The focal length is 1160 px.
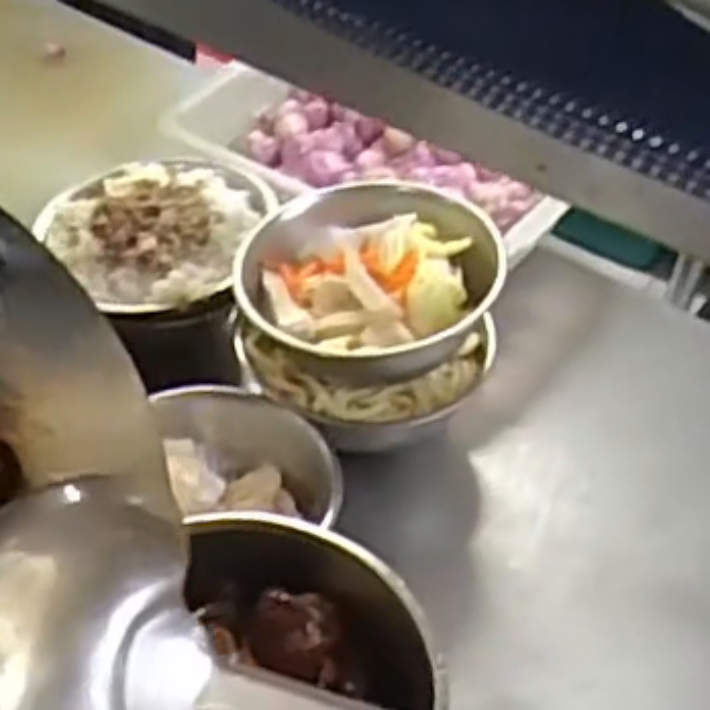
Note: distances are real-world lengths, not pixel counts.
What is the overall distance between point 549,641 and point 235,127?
499 millimetres

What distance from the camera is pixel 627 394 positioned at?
32.27 inches

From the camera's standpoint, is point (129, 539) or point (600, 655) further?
point (600, 655)

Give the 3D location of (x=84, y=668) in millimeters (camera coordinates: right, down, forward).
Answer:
(-90, 104, 381)

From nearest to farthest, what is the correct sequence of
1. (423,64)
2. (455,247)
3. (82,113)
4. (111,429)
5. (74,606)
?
1. (423,64)
2. (74,606)
3. (111,429)
4. (455,247)
5. (82,113)

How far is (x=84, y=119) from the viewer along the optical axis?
1002mm

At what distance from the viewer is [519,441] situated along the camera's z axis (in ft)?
2.618

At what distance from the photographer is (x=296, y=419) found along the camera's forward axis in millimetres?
706

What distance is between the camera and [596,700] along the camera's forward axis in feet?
2.167

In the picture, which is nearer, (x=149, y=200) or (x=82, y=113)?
(x=149, y=200)

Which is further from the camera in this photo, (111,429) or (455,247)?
(455,247)

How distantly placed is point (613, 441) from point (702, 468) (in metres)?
0.060

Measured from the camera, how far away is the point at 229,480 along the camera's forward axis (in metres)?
0.723

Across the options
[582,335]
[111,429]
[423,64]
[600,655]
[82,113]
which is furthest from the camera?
[82,113]

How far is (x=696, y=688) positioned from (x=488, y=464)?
20.7cm

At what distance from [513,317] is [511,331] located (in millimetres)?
21

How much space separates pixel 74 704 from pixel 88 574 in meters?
0.053

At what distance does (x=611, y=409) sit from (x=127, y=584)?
19.00 inches

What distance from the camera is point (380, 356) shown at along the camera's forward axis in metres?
0.700

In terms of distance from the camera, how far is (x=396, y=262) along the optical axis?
0.756 meters

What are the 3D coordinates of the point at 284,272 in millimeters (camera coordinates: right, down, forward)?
(-47, -55, 770)

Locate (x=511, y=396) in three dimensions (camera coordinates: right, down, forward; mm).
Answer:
(111, 30, 831)

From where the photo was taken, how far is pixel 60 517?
45.0 centimetres
